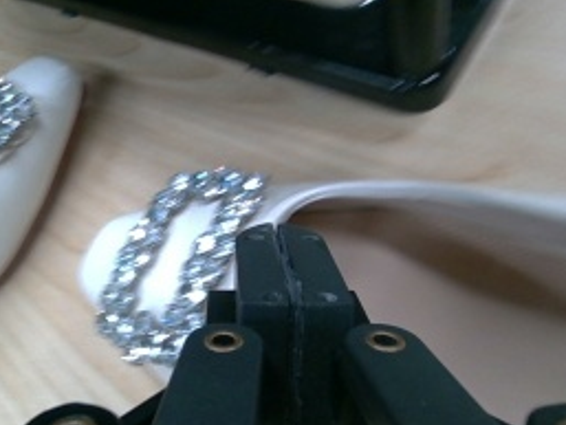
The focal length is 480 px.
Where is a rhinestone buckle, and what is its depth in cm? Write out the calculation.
Position in the image: (148, 335)
Endpoints: (126, 359), (217, 171)
Apparent size = √((217 − 126)² + (359 − 171)²) = 209 px
Actual size ≈ 7.3 cm
Depth = focal length × actual size / apparent size = 480 × 7.3 / 209 = 16.8 cm
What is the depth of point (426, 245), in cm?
14.4
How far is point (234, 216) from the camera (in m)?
0.16
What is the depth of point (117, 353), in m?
0.17
